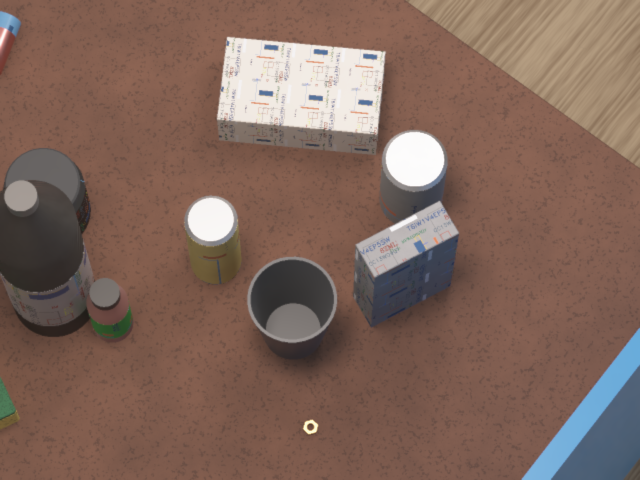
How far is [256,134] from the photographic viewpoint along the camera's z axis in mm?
2586

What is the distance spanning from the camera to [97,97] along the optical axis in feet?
8.628

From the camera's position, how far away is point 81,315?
2.517m

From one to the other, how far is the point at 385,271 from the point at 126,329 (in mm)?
300

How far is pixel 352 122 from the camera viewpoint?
2.554 metres

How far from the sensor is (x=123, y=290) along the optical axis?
248.0cm

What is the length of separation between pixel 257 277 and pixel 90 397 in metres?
0.225

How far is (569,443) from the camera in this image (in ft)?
7.145

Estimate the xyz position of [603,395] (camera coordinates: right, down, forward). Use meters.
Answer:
(0.252, 0.138, 2.192)

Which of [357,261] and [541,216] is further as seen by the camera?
[541,216]

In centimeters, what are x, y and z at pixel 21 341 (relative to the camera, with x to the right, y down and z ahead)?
(-30.8, 10.5, 254.3)

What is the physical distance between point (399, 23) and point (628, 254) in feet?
1.157

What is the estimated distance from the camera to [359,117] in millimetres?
2556

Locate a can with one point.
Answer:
(411,174)

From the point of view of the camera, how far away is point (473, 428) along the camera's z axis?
2.514m

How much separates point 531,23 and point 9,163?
114.9cm
